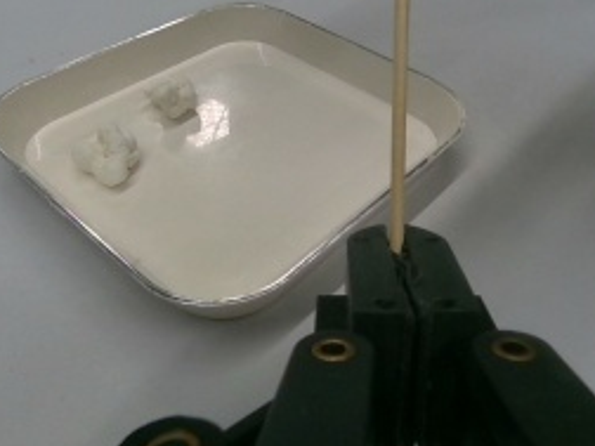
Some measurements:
Q1. how far away is the surface at (x=492, y=48) from the camera in this shot
In inches, please. Just the number.
A1. 11.1

Q2. Between the surface at (x=489, y=38) and the surface at (x=409, y=310), what's the distance? In inches, please. Just the number.
A2. 10.2

Q3. So is the surface at (x=341, y=166) further from the camera than 13 inches, would you say?
A3. no

Q4. The surface at (x=492, y=48) from the surface at (x=341, y=166), distance? In inches, please. Just the number.
A4. 5.4

Q5. Give the depth of the surface at (x=409, y=310) relative to the camera. In inches, please. Just the number.
A5. 3.1

Q6. For the surface at (x=489, y=38) and the surface at (x=497, y=189), how much farther from the camera is the first? In inches, please. Just the number.
A6. 3.4

